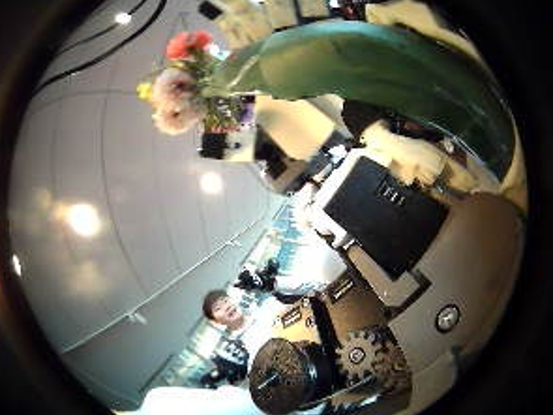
How far is the point at (222, 211) from where the picture was taken, in centimeters? Answer in JSON.
=> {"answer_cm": 220}
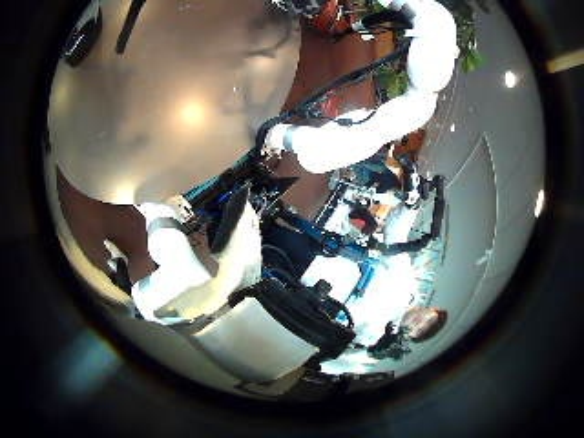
How far is the point at (239, 150) from where the picture was taken, in centimeters? Answer in JSON.
=> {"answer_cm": 39}
